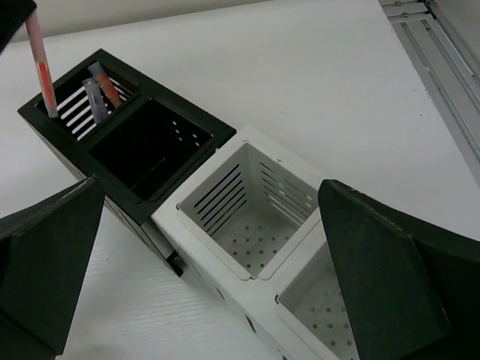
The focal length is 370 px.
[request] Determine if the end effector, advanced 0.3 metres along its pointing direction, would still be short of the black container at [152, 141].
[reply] No
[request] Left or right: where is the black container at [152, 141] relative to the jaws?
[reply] Left
